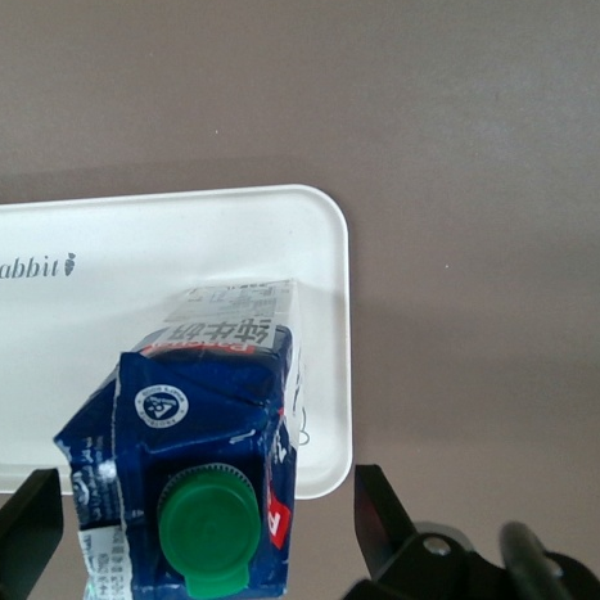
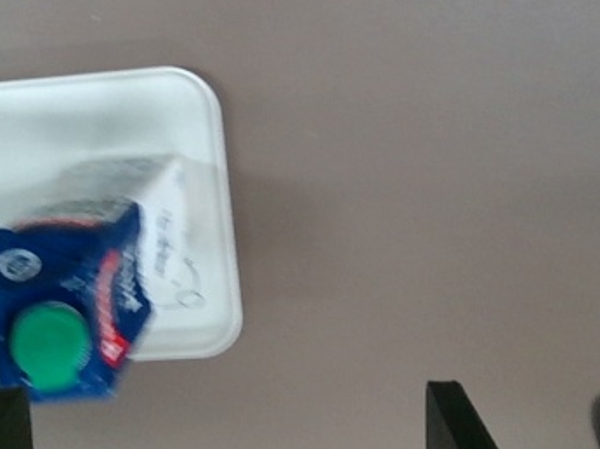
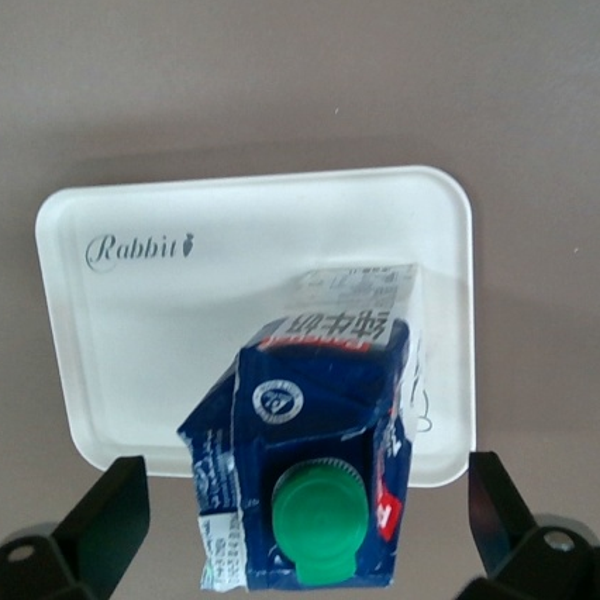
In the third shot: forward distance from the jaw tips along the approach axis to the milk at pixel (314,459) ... 0.013 m
